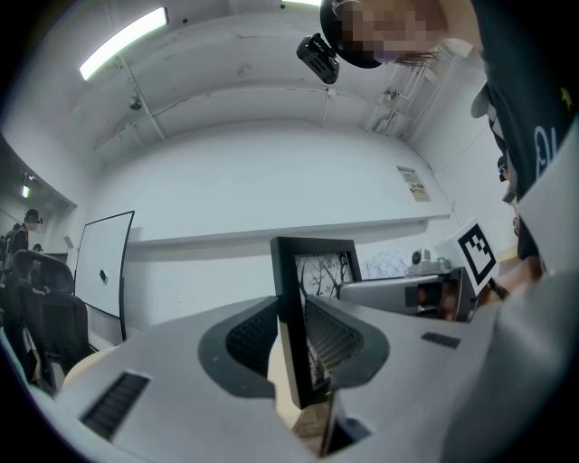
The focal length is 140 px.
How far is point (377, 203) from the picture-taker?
1.06 metres

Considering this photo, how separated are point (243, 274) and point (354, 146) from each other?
171.4 centimetres

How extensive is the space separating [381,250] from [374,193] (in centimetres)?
50.6

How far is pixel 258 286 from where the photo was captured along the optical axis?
0.93m

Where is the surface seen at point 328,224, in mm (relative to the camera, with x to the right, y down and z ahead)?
(290, -47, 965)

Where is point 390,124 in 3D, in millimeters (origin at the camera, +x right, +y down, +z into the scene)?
(1391, -1468, 1314)

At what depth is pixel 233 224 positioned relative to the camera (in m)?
0.91

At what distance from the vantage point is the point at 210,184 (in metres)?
1.02

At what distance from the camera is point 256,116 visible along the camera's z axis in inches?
52.45

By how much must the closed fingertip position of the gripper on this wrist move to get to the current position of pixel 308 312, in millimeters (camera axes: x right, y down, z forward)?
(9, 15, -7)

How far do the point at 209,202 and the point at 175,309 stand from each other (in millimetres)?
910

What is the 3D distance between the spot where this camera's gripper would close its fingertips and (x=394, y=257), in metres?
0.90

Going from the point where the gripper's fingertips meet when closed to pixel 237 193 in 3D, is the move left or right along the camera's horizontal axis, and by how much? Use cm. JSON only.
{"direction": "left", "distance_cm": 40.8}

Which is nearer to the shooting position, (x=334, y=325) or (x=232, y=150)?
(x=334, y=325)

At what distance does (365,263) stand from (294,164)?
986mm

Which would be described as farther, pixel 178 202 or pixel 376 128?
pixel 376 128

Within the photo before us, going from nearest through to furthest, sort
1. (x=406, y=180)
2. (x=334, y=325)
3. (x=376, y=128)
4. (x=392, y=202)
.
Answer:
(x=334, y=325)
(x=392, y=202)
(x=406, y=180)
(x=376, y=128)

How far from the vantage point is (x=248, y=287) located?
918 millimetres

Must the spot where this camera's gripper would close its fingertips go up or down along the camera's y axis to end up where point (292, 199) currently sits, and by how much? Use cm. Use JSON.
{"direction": "up", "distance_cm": 29.4}

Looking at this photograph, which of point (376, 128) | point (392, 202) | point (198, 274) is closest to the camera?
point (198, 274)

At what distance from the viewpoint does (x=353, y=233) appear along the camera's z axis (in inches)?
42.80

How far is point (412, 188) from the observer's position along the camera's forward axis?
1.17 metres

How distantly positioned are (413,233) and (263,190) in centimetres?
154.3

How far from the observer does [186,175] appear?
104.6 cm

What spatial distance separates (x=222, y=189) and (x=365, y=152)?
1525 mm

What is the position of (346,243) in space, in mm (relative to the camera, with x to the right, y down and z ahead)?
(70, 15, 157)

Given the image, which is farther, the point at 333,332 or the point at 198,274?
the point at 198,274
